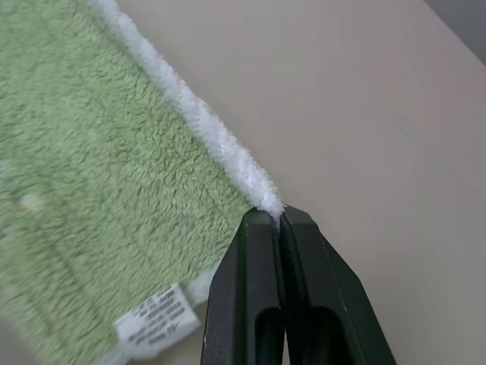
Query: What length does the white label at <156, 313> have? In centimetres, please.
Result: 2.5 cm
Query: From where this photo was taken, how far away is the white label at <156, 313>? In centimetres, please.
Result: 9.3 cm
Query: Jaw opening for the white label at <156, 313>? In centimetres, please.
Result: 1.6 cm
